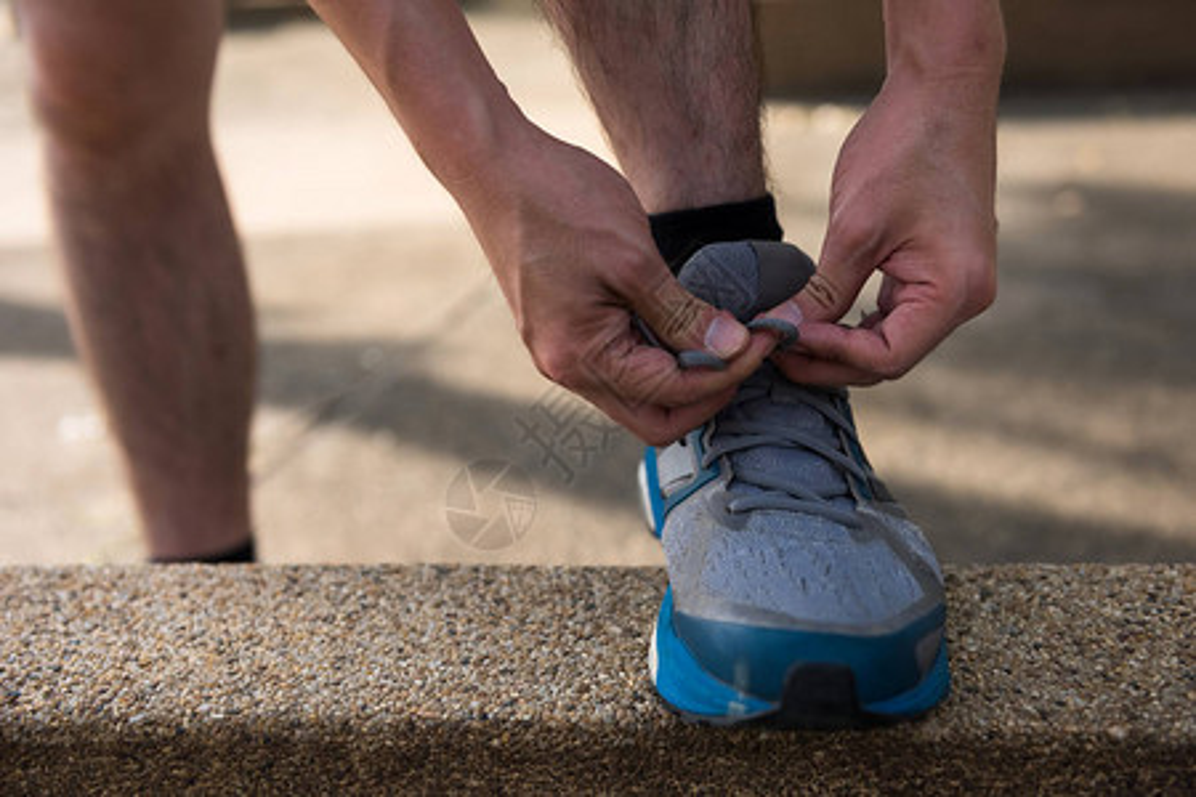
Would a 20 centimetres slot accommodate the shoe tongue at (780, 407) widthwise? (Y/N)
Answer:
Y
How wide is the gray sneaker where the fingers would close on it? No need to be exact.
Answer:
9 centimetres
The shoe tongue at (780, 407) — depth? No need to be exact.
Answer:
83 centimetres
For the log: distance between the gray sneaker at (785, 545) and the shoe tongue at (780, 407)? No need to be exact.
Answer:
8 centimetres
